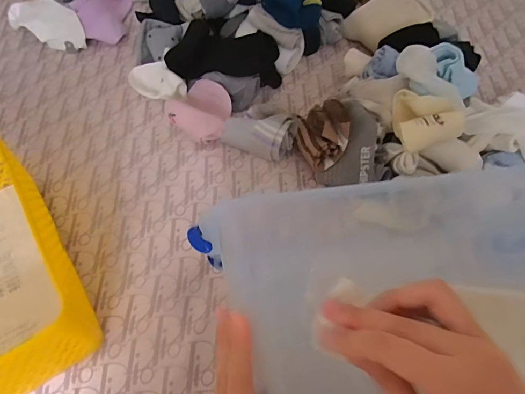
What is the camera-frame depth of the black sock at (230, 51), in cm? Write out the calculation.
Edges: (164, 56), (275, 65)
Physical size across the line of sight ≈ 16.8 cm
Size in the image = sqrt((275 - 164)^2 + (65 - 56)^2) = 111 px
Focal length ≈ 380 px
Distance = focal length * physical size / size in the image = 380 * 16.8 / 111 = 57.5 cm
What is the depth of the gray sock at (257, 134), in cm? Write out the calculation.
Edges: (220, 137), (293, 137)
Physical size across the line of sight ≈ 10.2 cm
Size in the image = 293 - 220 = 73 px
Distance = focal length * physical size / size in the image = 380 * 10.2 / 73 = 53.1 cm
